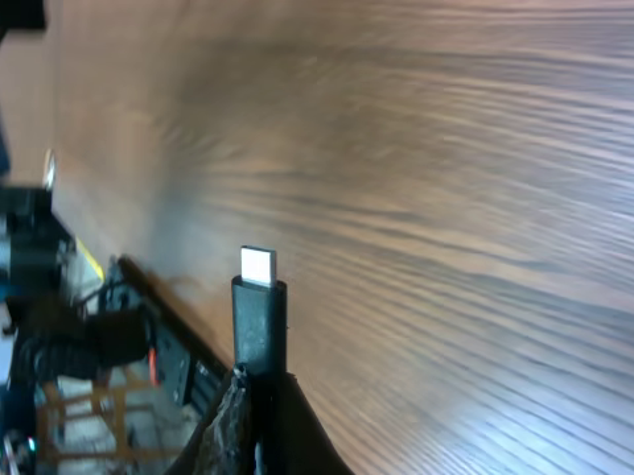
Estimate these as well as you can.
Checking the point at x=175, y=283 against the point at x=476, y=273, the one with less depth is the point at x=476, y=273.
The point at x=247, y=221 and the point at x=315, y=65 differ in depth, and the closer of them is the point at x=315, y=65.
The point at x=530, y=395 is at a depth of 22.4 centimeters.
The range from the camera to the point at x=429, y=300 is 25.9 centimeters.
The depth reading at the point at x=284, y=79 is 33.4 centimeters.
